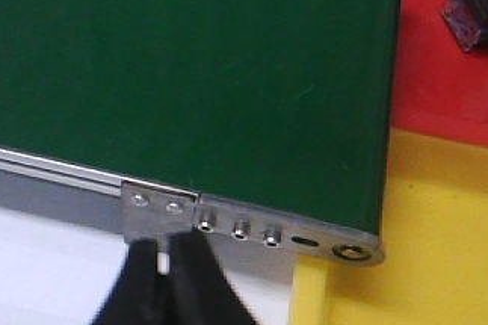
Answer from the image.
Measured from the fingertips, the small green board at (215, 64) is nine inches away.
